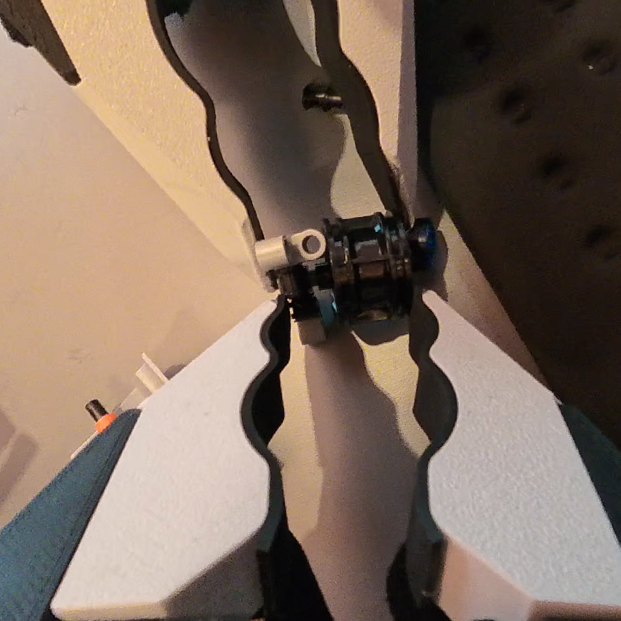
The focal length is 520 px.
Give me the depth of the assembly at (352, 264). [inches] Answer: approx. 5.3 in
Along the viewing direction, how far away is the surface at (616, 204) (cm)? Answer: approx. 12.8 cm
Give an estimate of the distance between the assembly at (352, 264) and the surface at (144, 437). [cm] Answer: approx. 7.0 cm
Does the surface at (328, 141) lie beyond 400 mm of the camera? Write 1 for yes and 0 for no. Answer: 0
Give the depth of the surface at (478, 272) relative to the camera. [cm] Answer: approx. 15.5 cm
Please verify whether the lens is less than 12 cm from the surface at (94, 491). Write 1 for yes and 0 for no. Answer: 1
